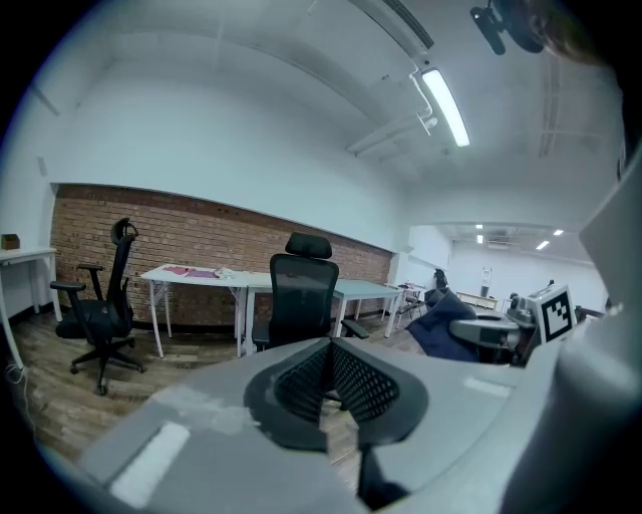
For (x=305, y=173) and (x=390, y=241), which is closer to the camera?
(x=305, y=173)

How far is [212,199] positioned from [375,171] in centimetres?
253.5

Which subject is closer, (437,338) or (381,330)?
(437,338)

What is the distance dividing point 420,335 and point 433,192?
349.3cm

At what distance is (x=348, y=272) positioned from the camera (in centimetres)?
249.3

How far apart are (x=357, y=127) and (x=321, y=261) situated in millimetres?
2207

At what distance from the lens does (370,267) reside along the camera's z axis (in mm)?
2818

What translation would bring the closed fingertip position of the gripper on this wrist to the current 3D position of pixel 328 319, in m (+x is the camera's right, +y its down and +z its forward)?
(0.005, 0.358, 0.977)

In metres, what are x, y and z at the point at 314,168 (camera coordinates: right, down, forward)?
(-0.156, -1.223, 1.733)

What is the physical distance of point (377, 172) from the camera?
242.9 centimetres

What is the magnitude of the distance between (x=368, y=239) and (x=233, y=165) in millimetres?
2152

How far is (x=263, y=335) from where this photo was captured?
24.62 inches

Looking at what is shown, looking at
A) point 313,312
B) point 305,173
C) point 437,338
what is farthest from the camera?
point 305,173

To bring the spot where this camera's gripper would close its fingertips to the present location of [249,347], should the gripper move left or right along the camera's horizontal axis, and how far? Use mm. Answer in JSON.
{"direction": "left", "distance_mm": 686}

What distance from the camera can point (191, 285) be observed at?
1238 mm

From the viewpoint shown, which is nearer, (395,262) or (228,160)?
(228,160)

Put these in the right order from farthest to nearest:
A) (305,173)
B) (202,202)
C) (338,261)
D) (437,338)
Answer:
(338,261) → (305,173) → (202,202) → (437,338)

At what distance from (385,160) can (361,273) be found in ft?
7.10

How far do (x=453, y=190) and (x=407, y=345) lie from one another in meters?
2.92

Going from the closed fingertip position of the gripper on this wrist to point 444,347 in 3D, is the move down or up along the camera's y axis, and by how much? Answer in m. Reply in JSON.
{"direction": "down", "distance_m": 0.075}

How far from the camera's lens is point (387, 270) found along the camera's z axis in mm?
3192

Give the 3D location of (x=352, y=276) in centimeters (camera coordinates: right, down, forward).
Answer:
(44.1, 21.1, 256.0)

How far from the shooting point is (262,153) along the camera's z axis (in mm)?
1347

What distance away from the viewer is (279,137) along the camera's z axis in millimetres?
1407

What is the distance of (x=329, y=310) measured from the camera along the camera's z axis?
1098 mm

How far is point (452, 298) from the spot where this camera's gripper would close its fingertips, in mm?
204

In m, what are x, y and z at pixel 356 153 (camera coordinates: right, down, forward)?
(0.471, -1.765, 2.064)
